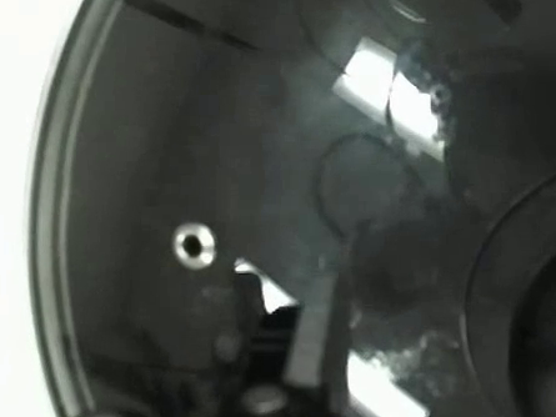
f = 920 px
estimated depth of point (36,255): 9 inches
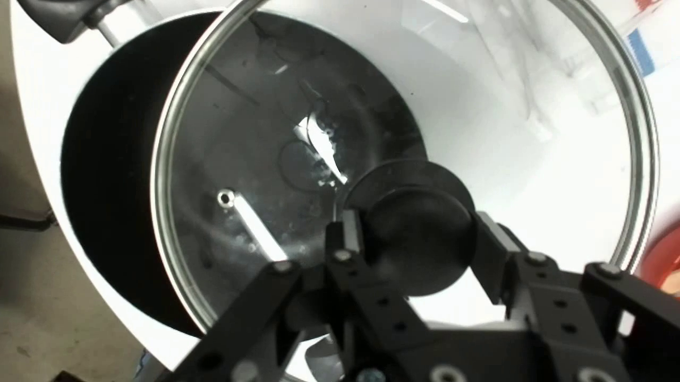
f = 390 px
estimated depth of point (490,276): 6 inches
